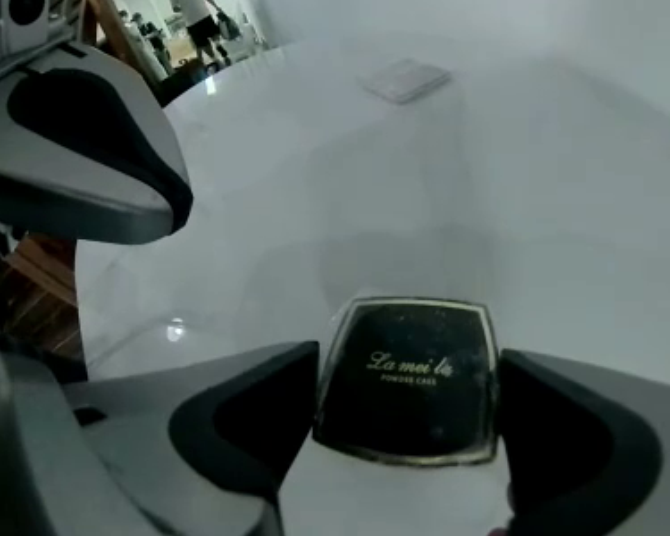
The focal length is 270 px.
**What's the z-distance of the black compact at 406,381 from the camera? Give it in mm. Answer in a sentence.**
Relative to the camera, the black compact at 406,381 sits at a depth of 108mm.

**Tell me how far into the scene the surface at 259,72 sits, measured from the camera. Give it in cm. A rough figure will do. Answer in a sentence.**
Along the camera's viewing axis, the surface at 259,72 is 37cm out.

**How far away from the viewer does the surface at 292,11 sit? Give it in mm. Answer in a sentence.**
Seen from the camera, the surface at 292,11 lies at a depth of 1010mm.

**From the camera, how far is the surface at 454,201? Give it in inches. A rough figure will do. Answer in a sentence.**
Looking through the camera, the surface at 454,201 is about 6in away.

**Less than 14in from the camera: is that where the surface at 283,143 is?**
Yep.

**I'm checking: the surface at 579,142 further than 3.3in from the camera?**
Yep.

